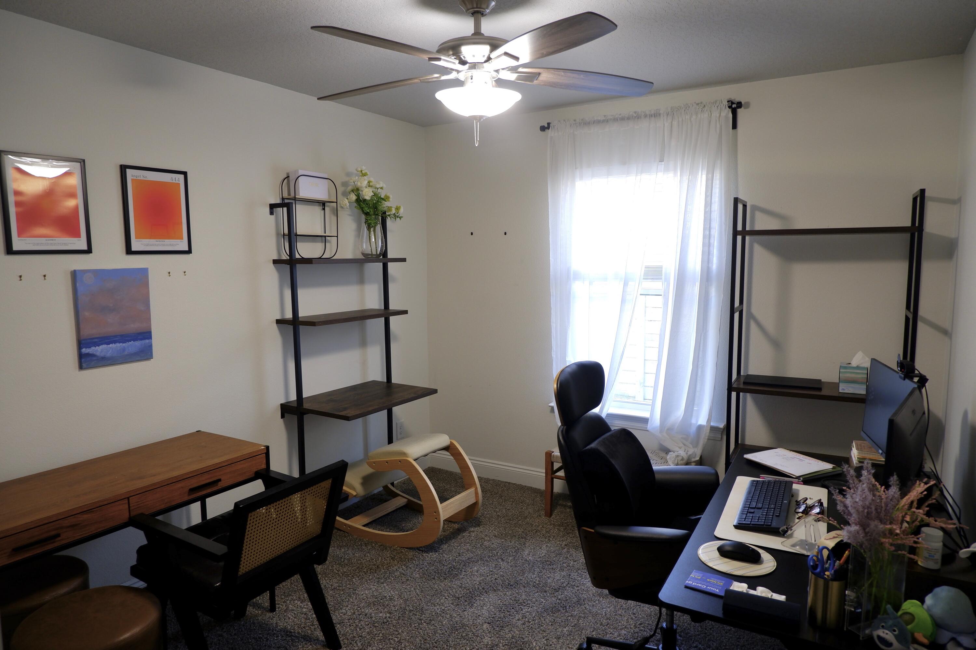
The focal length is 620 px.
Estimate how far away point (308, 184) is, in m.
3.408
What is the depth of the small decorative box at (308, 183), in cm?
344.7
